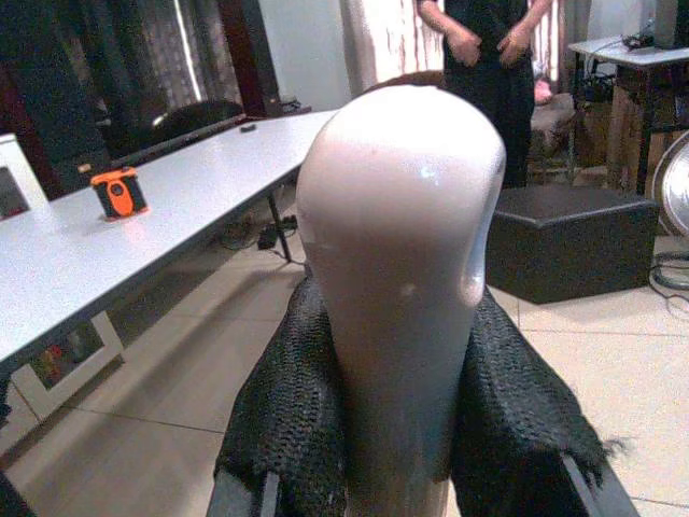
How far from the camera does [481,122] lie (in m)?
0.07

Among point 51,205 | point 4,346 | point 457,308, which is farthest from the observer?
point 51,205

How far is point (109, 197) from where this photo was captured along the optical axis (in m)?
0.78

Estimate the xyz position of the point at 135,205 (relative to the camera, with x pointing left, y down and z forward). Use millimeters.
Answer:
(395, -99, 803)

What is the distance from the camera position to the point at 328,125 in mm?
67

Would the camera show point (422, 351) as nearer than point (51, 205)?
Yes

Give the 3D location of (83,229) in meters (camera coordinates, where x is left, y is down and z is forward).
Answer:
(0.486, -0.053, 0.795)

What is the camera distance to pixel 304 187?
0.06m

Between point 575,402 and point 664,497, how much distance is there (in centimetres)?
98.8

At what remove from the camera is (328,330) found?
66mm

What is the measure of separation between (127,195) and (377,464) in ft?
2.77

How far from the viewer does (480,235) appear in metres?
0.06

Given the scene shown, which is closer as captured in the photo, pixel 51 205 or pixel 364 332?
pixel 364 332

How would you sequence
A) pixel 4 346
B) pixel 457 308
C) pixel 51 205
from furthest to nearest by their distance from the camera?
pixel 51 205 → pixel 4 346 → pixel 457 308

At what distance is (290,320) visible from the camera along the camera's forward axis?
2.84 inches

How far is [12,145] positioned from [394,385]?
1.46 m

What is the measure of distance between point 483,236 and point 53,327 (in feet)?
1.80

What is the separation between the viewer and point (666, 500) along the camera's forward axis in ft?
2.58

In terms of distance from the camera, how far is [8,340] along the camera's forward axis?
0.47 meters

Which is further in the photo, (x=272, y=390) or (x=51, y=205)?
(x=51, y=205)

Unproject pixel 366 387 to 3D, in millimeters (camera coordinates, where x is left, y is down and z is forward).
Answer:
(-2, 18, 61)

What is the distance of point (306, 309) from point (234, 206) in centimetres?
71.6
